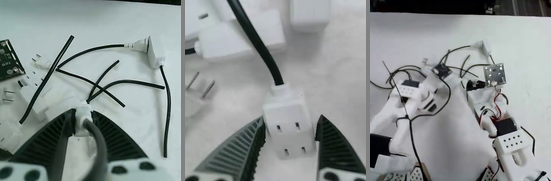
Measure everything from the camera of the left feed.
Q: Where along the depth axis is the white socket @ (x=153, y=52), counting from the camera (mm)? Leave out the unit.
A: 258
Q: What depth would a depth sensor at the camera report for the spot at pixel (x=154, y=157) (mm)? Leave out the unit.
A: 211
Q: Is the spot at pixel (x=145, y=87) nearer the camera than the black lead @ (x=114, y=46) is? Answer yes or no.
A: Yes
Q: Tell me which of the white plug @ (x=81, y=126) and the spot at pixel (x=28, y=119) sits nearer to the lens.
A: white plug @ (x=81, y=126)
